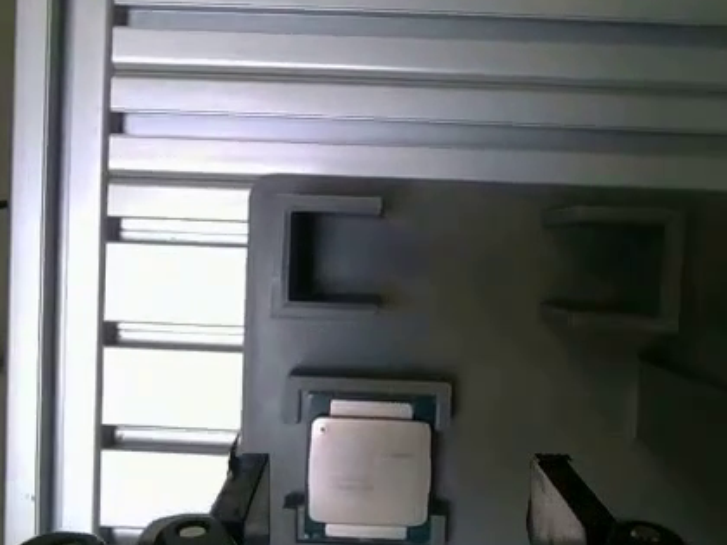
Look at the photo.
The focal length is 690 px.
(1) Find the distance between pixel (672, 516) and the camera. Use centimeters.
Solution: Its depth is about 25.6 cm.
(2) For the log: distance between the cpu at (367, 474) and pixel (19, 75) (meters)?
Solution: Around 0.195 m, point to point.
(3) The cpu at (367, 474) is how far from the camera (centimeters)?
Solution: The camera is 23.8 cm from the cpu at (367, 474).
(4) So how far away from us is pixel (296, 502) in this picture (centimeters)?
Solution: Around 24.9 cm.
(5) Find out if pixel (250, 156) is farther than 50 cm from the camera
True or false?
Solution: false
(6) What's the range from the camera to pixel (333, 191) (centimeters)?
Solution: 25.2 cm.
